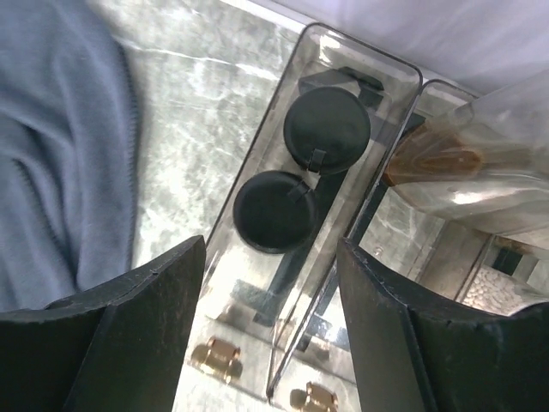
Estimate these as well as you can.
Which of the two, the spot at (407,331) or the spot at (81,199), is further from the camera?
=> spot at (81,199)
What's the z-distance of the spot at (455,29) from the camera, in cm?
=> 22.6
Determine the distance from the spot at (407,331) to the spot at (81,177). (Unit: cm)
=> 26.7
The spot at (274,115) and the spot at (81,199): distance, in cm?
=> 16.6
What's the camera's distance to the spot at (81,177), in cm?
=> 25.7
How far does the spot at (274,115) lie from the point of view of this shot, in cm?
=> 26.0
Looking at this photo, what's the depth of the spot at (449,224), in cm?
=> 26.2
Let me know the depth of the spot at (90,265). (Unit: cm)
=> 26.5
